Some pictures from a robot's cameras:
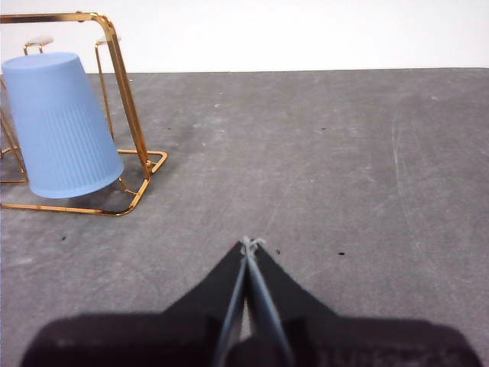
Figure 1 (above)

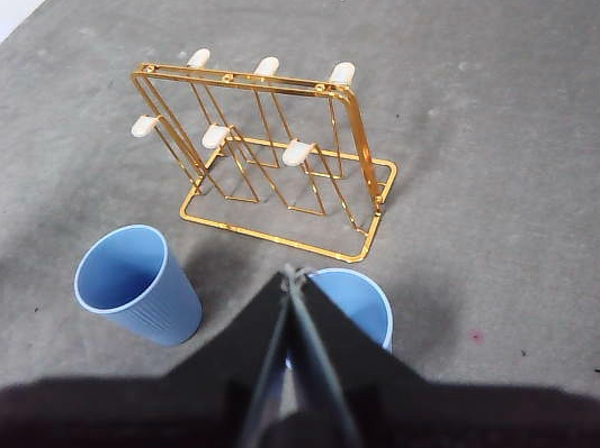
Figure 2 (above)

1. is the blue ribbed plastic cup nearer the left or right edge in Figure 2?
left
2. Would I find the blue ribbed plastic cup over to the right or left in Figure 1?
left
